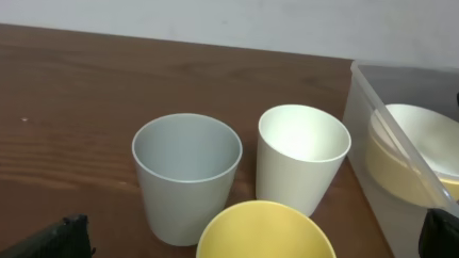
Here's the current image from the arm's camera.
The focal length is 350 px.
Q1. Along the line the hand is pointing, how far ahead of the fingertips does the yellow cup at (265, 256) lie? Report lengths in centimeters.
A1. Approx. 9.0 cm

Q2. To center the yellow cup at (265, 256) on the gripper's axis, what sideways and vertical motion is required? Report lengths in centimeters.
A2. 1.2 cm right; 11.5 cm down

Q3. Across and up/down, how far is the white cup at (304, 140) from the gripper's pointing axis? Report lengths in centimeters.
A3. 5.1 cm right; 9.7 cm down

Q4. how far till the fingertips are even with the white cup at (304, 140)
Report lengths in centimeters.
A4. Approx. 20.5 cm

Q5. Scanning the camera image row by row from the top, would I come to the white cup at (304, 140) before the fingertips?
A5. Yes

